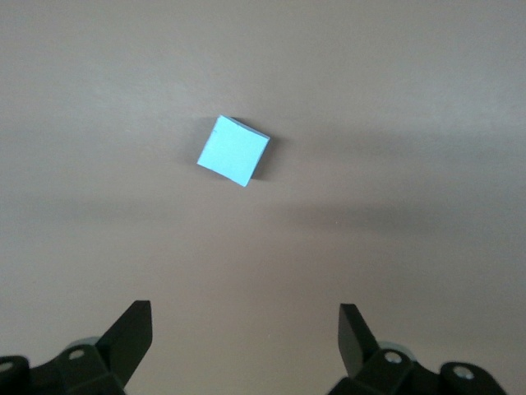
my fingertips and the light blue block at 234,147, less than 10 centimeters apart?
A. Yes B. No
B
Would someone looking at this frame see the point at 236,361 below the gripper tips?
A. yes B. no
A
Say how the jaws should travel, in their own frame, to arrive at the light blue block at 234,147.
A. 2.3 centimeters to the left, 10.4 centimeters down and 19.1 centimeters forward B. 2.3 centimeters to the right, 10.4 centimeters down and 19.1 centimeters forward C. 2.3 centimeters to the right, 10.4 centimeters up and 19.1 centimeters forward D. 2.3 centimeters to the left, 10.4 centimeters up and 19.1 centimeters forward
D
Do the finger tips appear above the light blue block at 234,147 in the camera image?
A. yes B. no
B
